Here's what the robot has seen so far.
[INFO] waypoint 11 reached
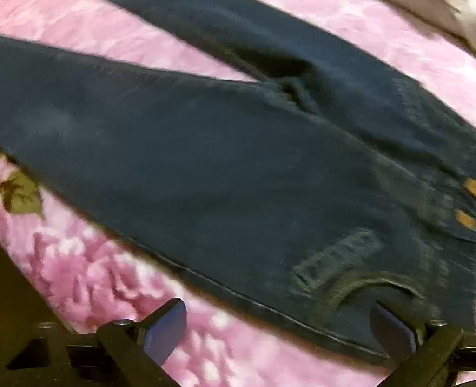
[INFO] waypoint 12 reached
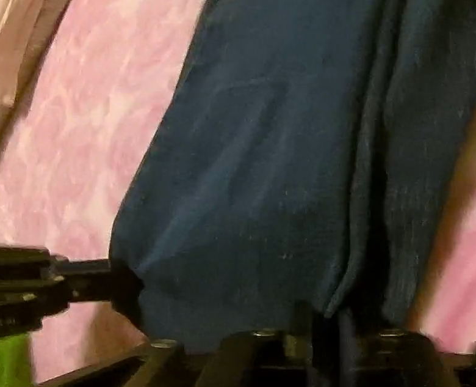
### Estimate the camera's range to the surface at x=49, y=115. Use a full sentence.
The camera sees the surface at x=49, y=115 at a depth of 54.2 cm.

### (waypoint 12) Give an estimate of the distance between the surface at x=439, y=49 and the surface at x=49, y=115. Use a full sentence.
The direct distance between the surface at x=439, y=49 and the surface at x=49, y=115 works out to 50.4 cm.

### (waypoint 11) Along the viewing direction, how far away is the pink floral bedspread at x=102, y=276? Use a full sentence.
The pink floral bedspread at x=102, y=276 has a depth from the camera of 31.8 cm.

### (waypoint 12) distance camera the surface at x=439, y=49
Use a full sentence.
The distance between the lens and the surface at x=439, y=49 is 15.1 cm.

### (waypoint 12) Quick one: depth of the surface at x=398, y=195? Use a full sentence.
The picture puts the surface at x=398, y=195 at a depth of 14.6 cm.

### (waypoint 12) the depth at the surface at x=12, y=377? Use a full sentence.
The camera sees the surface at x=12, y=377 at a depth of 40.5 cm.

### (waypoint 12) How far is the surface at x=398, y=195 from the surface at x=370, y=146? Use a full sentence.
Measured in 3D, the distance from the surface at x=398, y=195 to the surface at x=370, y=146 is 2.0 cm.

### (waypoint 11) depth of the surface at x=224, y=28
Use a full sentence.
The surface at x=224, y=28 lies at roughly 47.2 cm from the camera.

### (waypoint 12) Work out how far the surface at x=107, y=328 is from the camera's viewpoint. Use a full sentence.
The z-distance from the camera to the surface at x=107, y=328 is 33.2 cm.

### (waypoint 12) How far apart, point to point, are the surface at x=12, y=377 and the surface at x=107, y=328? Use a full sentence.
Measured point to point, the surface at x=12, y=377 and the surface at x=107, y=328 are 17.7 cm apart.

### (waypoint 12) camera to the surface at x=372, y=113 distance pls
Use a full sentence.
The distance from the camera to the surface at x=372, y=113 is 15.7 cm.

